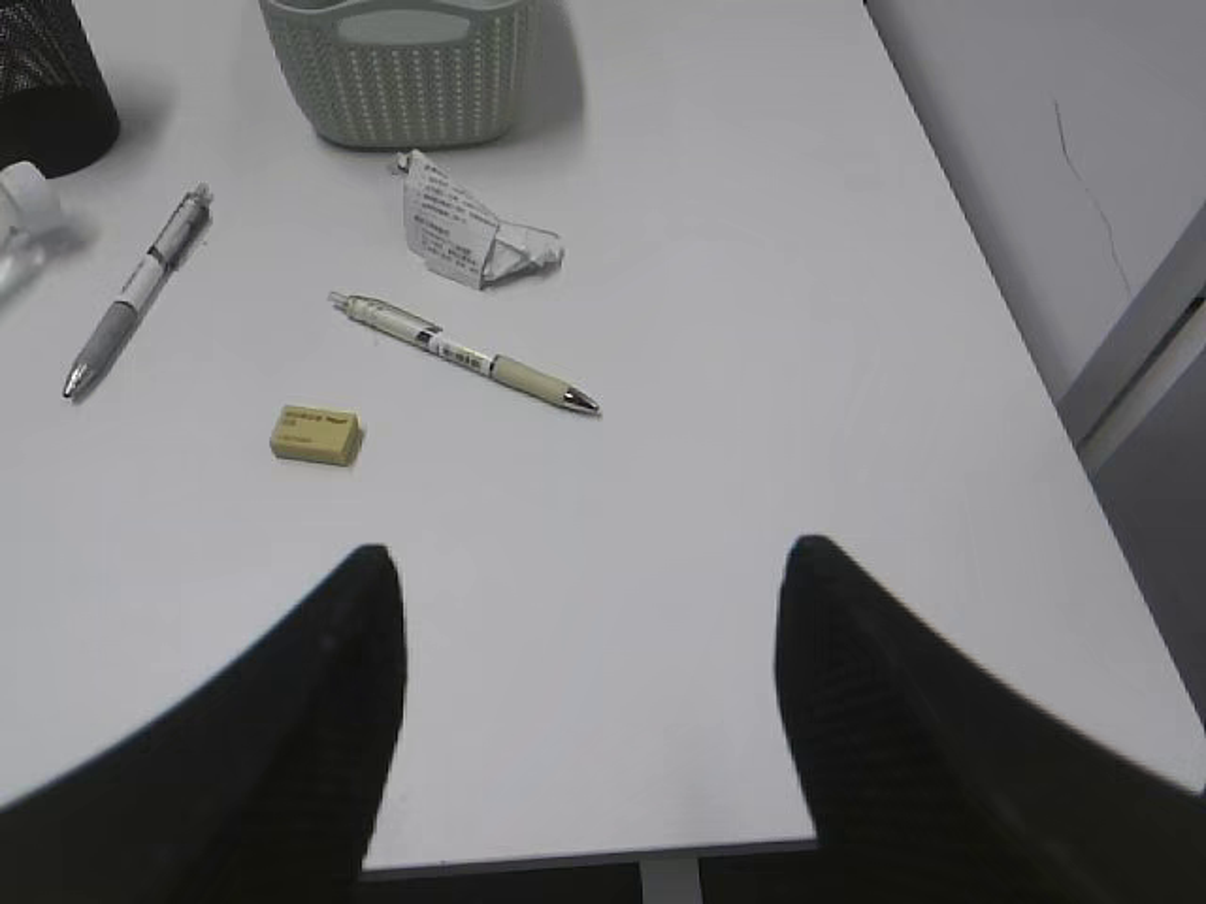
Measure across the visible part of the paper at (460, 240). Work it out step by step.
Physical size ≈ 4.2 cm
Opposite edges: (439, 274), (483, 204)
Apparent size = √((483 - 439)² + (274 - 204)²) = 83 px
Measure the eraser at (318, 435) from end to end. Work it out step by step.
Physical size ≈ 3.6 cm
Opposite edges: (273, 430), (359, 440)
Apparent size = √((359 - 273)² + (440 - 430)²) = 87 px
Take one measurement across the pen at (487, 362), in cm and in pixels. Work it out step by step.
Physical size ≈ 14.8 cm
Opposite edges: (330, 294), (600, 411)
Apparent size = √((600 - 330)² + (411 - 294)²) = 294 px
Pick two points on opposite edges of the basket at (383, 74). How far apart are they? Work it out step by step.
Physical size ≈ 12.6 cm
Opposite edges: (285, 74), (524, 74)
Apparent size = 524 - 285 = 239 px
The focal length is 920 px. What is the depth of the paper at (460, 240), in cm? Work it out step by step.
Depth = focal length · physical size / apparent size = 920 · 4.2 / 83 = 46.6 cm
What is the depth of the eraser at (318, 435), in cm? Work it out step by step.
Depth = focal length · physical size / apparent size = 920 · 3.6 / 87 = 38.1 cm
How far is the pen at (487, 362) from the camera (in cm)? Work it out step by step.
Depth = focal length · physical size / apparent size = 920 · 14.8 / 294 = 46.3 cm
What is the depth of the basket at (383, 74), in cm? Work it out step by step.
Depth = focal length · physical size / apparent size = 920 · 12.6 / 239 = 48.5 cm
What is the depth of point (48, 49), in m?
0.468
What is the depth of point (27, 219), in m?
0.444
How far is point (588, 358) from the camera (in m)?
0.446
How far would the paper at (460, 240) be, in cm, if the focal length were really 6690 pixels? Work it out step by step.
Depth = focal length · physical size / apparent size = 6690 · 4.2 / 83 = 338.5 cm
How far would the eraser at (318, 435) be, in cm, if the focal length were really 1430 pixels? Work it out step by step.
Depth = focal length · physical size / apparent size = 1430 · 3.6 / 87 = 59.2 cm
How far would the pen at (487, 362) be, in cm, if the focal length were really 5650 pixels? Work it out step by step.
Depth = focal length · physical size / apparent size = 5650 · 14.8 / 294 = 284.4 cm
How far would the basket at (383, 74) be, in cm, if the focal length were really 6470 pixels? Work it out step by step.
Depth = focal length · physical size / apparent size = 6470 · 12.6 / 239 = 341.1 cm
